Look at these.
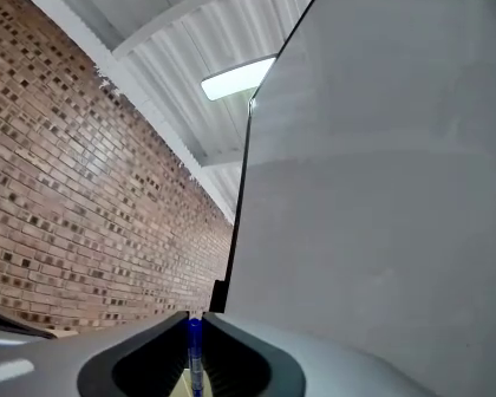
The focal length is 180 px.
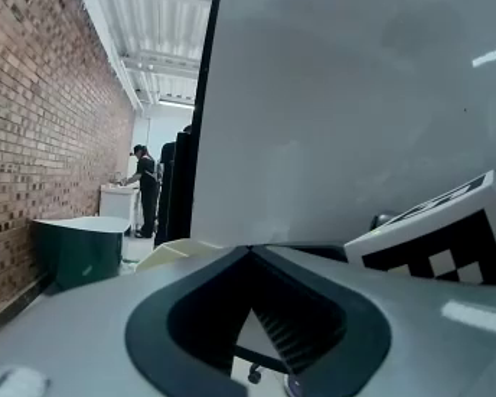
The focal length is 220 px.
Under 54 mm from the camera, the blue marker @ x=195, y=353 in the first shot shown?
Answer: No
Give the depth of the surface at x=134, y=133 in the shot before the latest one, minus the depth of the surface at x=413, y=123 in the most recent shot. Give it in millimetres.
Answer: 1120 mm
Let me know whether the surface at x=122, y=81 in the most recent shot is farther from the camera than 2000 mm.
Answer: Yes
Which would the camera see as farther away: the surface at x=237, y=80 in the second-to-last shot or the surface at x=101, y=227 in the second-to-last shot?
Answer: The surface at x=237, y=80 in the second-to-last shot
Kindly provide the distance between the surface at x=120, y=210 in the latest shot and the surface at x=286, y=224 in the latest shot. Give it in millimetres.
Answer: 3064 mm
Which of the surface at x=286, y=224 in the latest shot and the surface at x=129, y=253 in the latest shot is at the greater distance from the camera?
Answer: The surface at x=129, y=253 in the latest shot
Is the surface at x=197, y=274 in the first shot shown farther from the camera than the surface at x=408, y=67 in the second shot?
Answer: Yes
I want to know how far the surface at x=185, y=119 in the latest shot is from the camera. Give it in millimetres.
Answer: 3630 mm
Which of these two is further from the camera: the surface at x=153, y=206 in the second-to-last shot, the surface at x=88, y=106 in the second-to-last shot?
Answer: The surface at x=153, y=206 in the second-to-last shot
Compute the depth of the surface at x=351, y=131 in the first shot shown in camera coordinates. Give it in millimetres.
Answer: 178 mm
